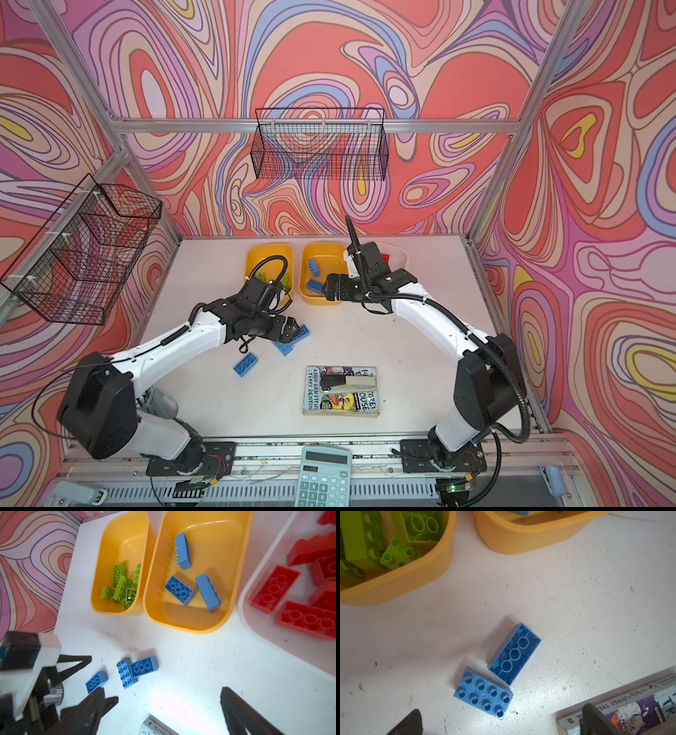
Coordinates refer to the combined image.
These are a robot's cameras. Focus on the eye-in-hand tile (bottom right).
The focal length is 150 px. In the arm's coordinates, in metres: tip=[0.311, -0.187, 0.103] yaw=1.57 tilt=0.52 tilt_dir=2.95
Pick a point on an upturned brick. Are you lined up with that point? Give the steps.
Upturned brick: at (515, 654)
Going straight down, the gripper lands at: (481, 687)
Error right in the picture ≈ 0.039 m
Error up in the picture ≈ 0.034 m
Picture right, in the arm's axes = (cos(yaw), sin(yaw)) = (cos(1.57), sin(1.57)) = (0.001, 1.000)
Picture up, in the arm's axes = (-sin(yaw), cos(yaw)) = (-1.000, 0.001)
Move = error right * picture right + error up * picture up = 0.039 * (0.001, 1.000) + 0.034 * (-1.000, 0.001) = (-0.034, 0.039) m
New position = tip + move = (0.311, -0.187) + (-0.034, 0.039) = (0.277, -0.148) m
Distance to move = sqrt((-0.034)^2 + 0.039^2) = 0.052 m
Lined up (within 0.02 m)? 0.052 >= 0.02, so no
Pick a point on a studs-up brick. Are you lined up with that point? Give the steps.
Studs-up brick: at (483, 699)
Going straight down, the gripper lands at: (481, 687)
Error right in the picture ≈ 0.002 m
Error up in the picture ≈ -0.014 m
Picture right, in the arm's axes = (cos(yaw), sin(yaw)) = (cos(1.57), sin(1.57)) = (0.001, 1.000)
Picture up, in the arm's axes = (-sin(yaw), cos(yaw)) = (-1.000, 0.001)
Move = error right * picture right + error up * picture up = 0.002 * (0.001, 1.000) + (-0.014) * (-1.000, 0.001) = (0.014, 0.002) m
New position = tip + move = (0.311, -0.187) + (0.014, 0.002) = (0.325, -0.185) m
Distance to move = sqrt(0.014^2 + 0.002^2) = 0.014 m
Lined up (within 0.02 m)? 0.014 < 0.02, so yes
